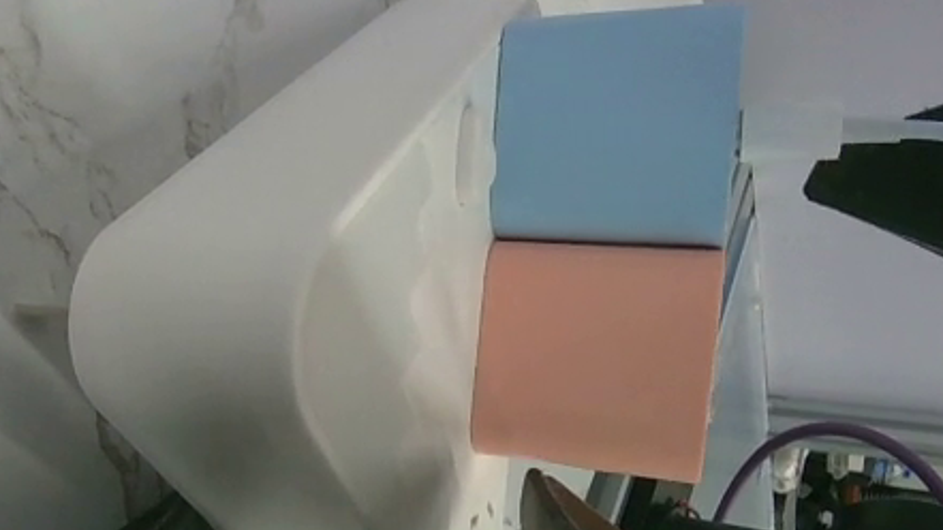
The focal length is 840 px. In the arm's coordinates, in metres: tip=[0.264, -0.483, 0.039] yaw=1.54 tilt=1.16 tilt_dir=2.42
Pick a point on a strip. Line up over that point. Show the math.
Strip: at (279, 366)
Going straight down, the gripper lands at: (366, 494)
Gap right in the image ~ -0.053 m
Gap up in the image ~ 0.026 m
Image right, in the arm's axes = (cos(yaw), sin(yaw)) = (cos(1.54), sin(1.54)) = (0.031, 1.000)
Image up, in the arm's axes = (-sin(yaw), cos(yaw)) = (-1.000, 0.031)
Move = gap right * image right + gap up * image up = -0.053 * (0.031, 1.000) + 0.026 * (-1.000, 0.031) = (-0.028, -0.052) m
New position = tip + move = (0.264, -0.483) + (-0.028, -0.052) = (0.236, -0.535) m
Distance to move = sqrt((-0.028)**2 + (-0.052)**2) = 0.059 m
Already lined up (within 0.02 m)? 0.059 >= 0.02, so no
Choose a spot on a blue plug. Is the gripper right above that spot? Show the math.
Blue plug: at (621, 120)
Going straight down, the gripper lands at: (366, 494)
Gap right in the image ~ 0.029 m
Gap up in the image ~ 0.066 m
Image right, in the arm's axes = (cos(yaw), sin(yaw)) = (cos(1.54), sin(1.54)) = (0.031, 1.000)
Image up, in the arm's axes = (-sin(yaw), cos(yaw)) = (-1.000, 0.031)
Move = gap right * image right + gap up * image up = 0.029 * (0.031, 1.000) + 0.066 * (-1.000, 0.031) = (-0.065, 0.031) m
New position = tip + move = (0.264, -0.483) + (-0.065, 0.031) = (0.199, -0.452) m
Distance to move = sqrt((-0.065)**2 + 0.031**2) = 0.072 m
Lined up (within 0.02 m)? 0.072 >= 0.02, so no
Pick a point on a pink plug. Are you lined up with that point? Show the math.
Pink plug: at (599, 355)
Going straight down, the gripper lands at: (366, 494)
Gap right in the image ~ 0.028 m
Gap up in the image ~ 0.025 m
Image right, in the arm's axes = (cos(yaw), sin(yaw)) = (cos(1.54), sin(1.54)) = (0.031, 1.000)
Image up, in the arm's axes = (-sin(yaw), cos(yaw)) = (-1.000, 0.031)
Move = gap right * image right + gap up * image up = 0.028 * (0.031, 1.000) + 0.025 * (-1.000, 0.031) = (-0.024, 0.029) m
New position = tip + move = (0.264, -0.483) + (-0.024, 0.029) = (0.240, -0.454) m
Distance to move = sqrt((-0.024)**2 + 0.029**2) = 0.038 m
Lined up (within 0.02 m)? 0.038 >= 0.02, so no
